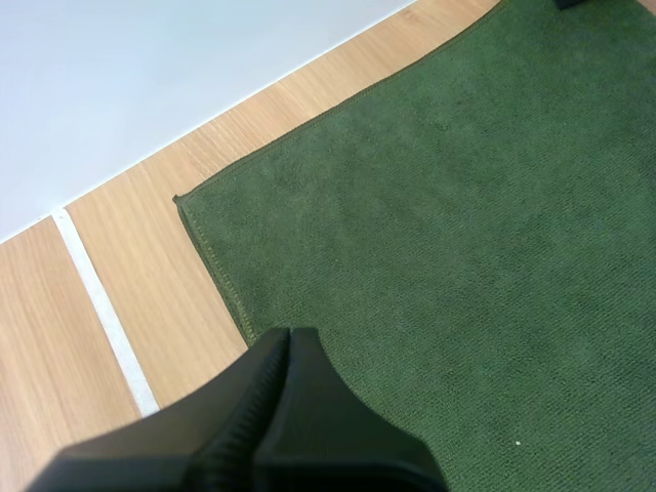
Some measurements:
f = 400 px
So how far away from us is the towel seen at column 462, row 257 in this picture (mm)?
272 millimetres
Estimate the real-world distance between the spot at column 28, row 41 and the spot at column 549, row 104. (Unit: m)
0.342 metres
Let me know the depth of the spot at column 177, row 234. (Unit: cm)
29.8 centimetres
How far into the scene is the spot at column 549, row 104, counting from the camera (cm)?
30.5 centimetres
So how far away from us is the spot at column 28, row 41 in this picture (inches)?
8.3 inches
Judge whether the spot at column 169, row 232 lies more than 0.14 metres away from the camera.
yes
